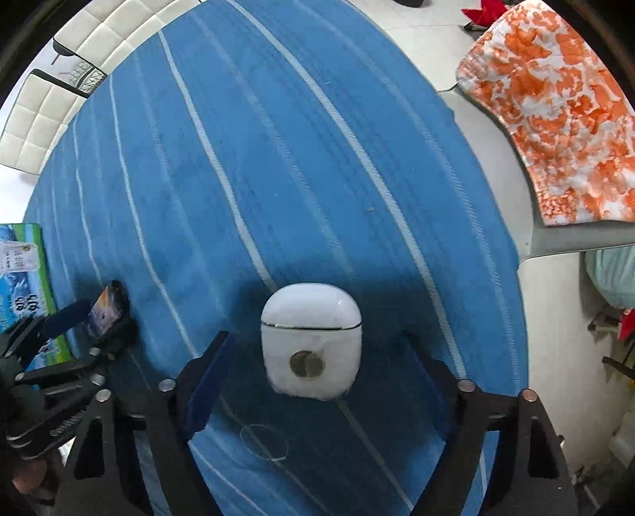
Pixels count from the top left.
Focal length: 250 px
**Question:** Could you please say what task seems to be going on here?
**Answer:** Reaching for the earbud case

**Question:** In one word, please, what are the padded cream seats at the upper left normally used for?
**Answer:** Sitting

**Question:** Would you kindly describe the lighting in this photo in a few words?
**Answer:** Bright, with a shadow near the gripper

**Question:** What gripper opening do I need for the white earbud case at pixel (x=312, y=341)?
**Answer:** 1.5 inches

